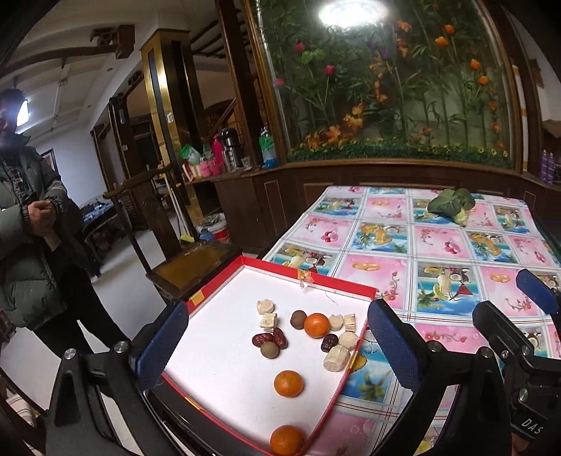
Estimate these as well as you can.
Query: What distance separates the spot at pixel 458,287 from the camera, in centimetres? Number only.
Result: 26.2
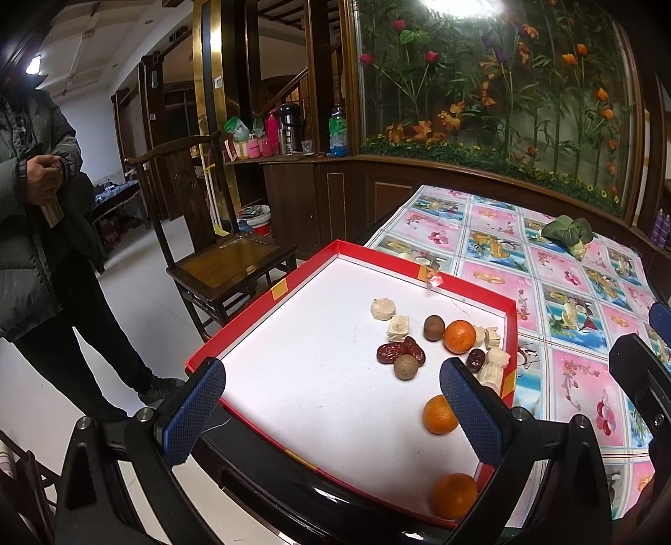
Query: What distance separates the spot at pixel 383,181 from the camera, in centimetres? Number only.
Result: 138.8
